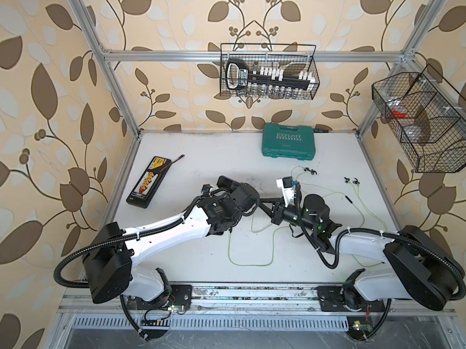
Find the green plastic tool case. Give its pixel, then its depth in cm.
(299, 142), 112.7 cm
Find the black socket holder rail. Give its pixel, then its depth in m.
(262, 80), 0.852 m
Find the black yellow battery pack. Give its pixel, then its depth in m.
(143, 193), 0.959 m
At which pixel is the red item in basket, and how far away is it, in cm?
(400, 111), 82.2 cm
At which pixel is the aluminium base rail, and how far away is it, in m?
(331, 306), 0.737 m
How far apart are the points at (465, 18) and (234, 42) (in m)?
0.72
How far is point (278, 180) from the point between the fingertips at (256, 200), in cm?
11.6
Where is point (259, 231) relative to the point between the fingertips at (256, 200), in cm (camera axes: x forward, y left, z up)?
9.2, -2.2, -13.5
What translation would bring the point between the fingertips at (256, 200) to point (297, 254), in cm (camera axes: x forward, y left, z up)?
3.8, -14.9, -19.8
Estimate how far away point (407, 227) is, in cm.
49.3
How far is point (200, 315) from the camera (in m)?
0.73
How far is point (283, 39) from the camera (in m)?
0.90
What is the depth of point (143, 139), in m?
1.22
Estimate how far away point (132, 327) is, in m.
0.70
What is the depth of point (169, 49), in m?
0.93
